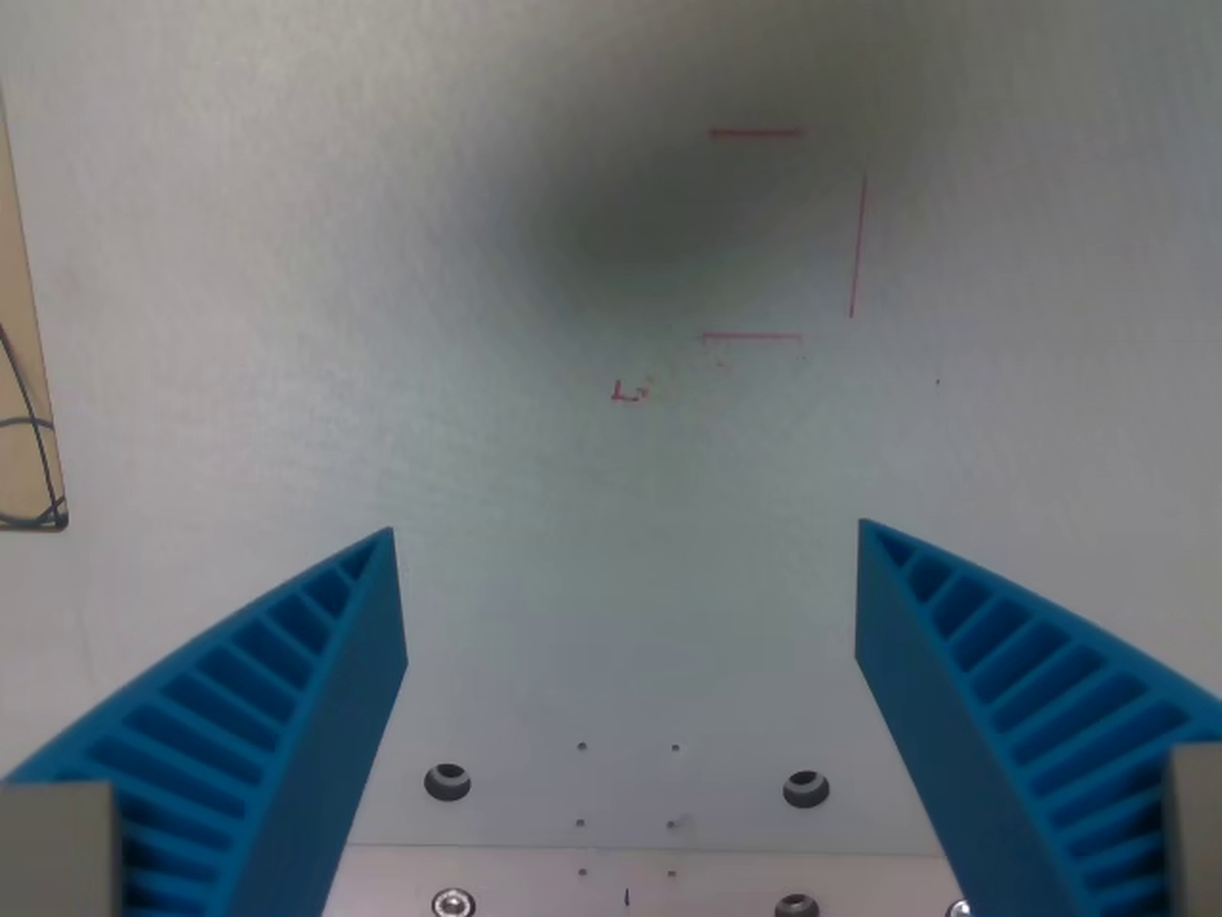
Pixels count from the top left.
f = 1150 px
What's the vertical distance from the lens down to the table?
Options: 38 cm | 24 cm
38 cm
